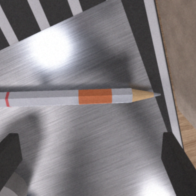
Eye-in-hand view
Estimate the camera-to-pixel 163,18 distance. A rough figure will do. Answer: around 77 centimeters
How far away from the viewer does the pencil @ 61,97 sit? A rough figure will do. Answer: around 12 centimeters
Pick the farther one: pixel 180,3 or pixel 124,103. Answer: pixel 180,3
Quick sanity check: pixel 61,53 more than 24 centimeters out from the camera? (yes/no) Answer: no
